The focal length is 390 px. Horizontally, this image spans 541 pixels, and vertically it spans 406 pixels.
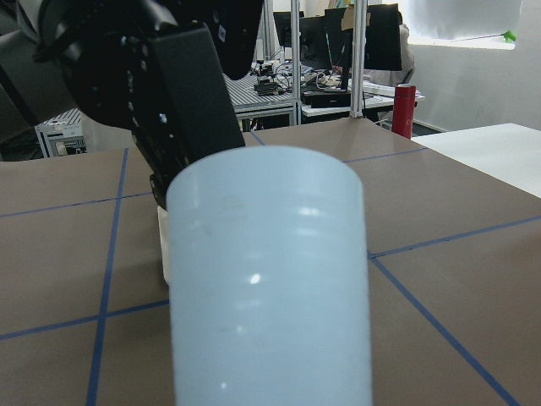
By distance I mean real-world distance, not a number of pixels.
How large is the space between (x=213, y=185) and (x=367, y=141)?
1.054 meters

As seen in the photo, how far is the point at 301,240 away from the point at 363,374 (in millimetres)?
52

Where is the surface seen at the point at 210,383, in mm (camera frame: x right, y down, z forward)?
(-20, 59, 128)

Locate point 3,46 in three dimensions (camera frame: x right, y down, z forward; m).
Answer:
(-0.198, -0.115, 0.288)

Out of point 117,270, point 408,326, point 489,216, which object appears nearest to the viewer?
point 408,326

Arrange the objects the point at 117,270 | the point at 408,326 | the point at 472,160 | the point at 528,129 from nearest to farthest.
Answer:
the point at 408,326 → the point at 117,270 → the point at 472,160 → the point at 528,129

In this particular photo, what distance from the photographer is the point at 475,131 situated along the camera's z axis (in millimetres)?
1511

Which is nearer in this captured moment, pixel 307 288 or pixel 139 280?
pixel 307 288

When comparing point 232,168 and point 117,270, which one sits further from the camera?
point 117,270

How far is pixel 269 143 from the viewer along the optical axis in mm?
1184

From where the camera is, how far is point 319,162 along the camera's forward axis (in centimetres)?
14.8

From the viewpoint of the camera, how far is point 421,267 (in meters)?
0.578

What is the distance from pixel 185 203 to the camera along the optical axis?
149 millimetres

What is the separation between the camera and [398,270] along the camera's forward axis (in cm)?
57.5

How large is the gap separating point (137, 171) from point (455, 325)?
82.9cm

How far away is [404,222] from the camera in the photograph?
0.704m

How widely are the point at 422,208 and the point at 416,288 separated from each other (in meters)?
0.253

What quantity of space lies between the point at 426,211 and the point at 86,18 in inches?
25.91

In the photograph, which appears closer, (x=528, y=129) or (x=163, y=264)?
(x=163, y=264)

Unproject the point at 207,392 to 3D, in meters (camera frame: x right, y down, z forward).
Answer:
(-0.021, 0.062, 0.127)

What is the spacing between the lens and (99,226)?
2.478ft

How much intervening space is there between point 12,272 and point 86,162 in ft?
1.794

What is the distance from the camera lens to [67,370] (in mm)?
441
